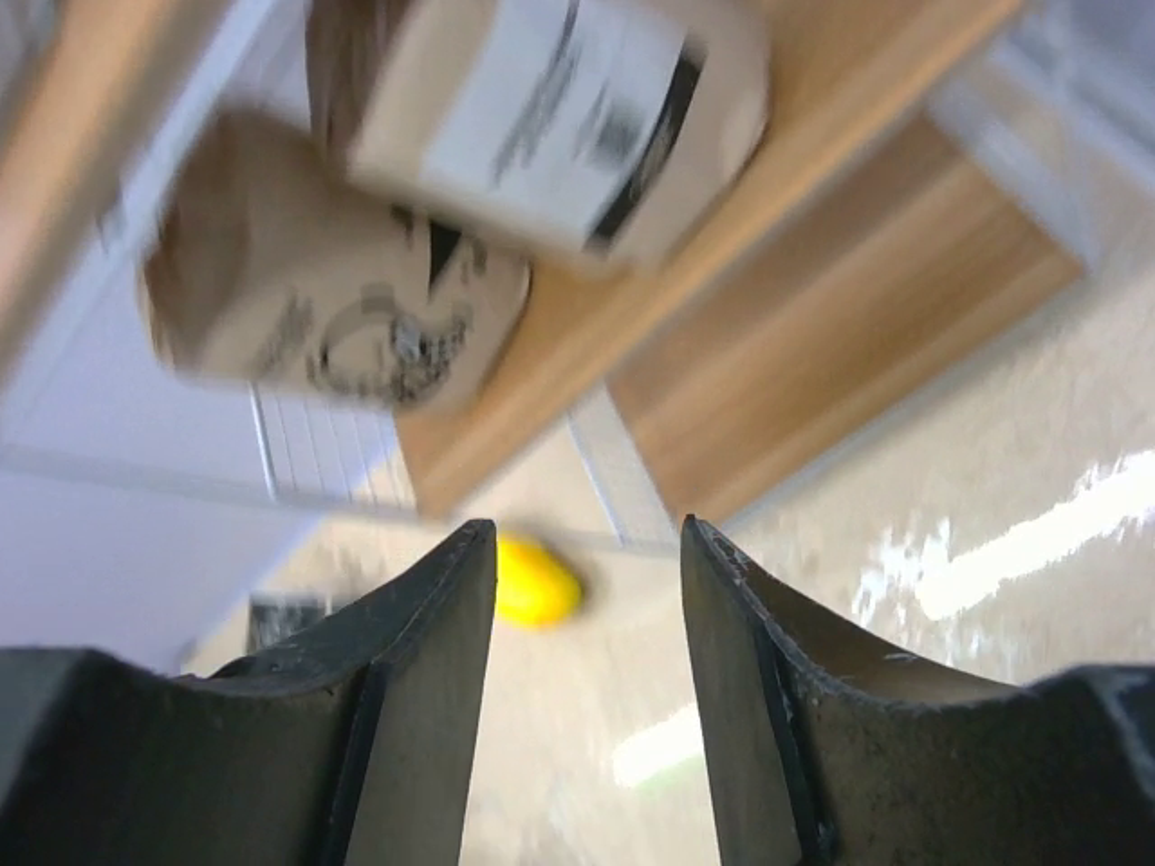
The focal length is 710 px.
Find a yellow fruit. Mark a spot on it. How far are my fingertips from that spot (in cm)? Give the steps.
Where the fingertips would meet: at (585, 529), depth ≈ 14.9 cm
Yellow fruit: at (538, 590), depth ≈ 53.6 cm
Ahead = object depth - fingertip depth = 53.6 - 14.9 = 38.7 cm
Right of the fingertips ≈ -3.9 cm
Down from the fingertips ≈ 9.3 cm
Straight-line distance = √(ahead² + right² + down²) = √(38.7² + (-3.9)² + 9.3²) = 40.0 cm
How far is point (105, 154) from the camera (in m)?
0.146
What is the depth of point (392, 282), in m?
0.246
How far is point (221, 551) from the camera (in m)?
0.799
